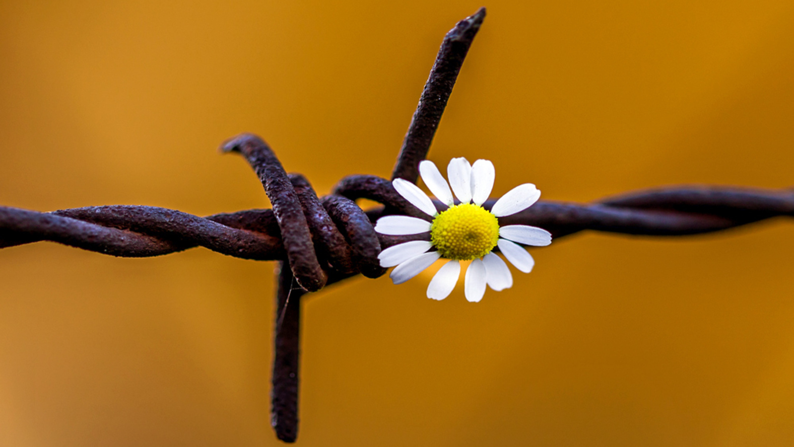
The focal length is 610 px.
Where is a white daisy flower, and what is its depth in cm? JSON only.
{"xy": [460, 231], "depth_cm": 6.8}
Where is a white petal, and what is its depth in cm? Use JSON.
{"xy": [401, 225], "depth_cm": 6.8}
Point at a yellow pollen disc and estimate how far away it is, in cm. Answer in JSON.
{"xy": [464, 232], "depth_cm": 6.8}
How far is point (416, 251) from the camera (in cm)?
6.8
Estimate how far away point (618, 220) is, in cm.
8.9
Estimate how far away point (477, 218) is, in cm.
6.9
